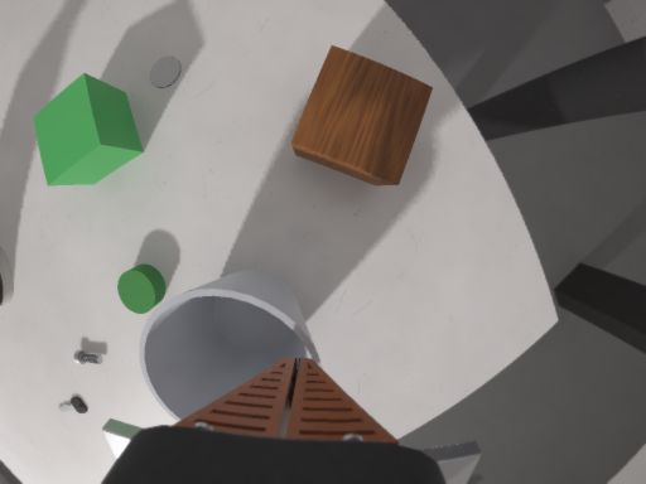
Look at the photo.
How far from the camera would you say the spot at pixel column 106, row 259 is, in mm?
187 millimeters.
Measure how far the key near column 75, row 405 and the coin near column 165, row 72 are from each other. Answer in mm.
316 millimeters.
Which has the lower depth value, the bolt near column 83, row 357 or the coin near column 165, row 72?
The coin.
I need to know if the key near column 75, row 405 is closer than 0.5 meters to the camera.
Yes.
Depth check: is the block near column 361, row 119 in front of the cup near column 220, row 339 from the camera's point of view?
Yes.
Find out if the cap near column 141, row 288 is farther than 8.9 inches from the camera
No.
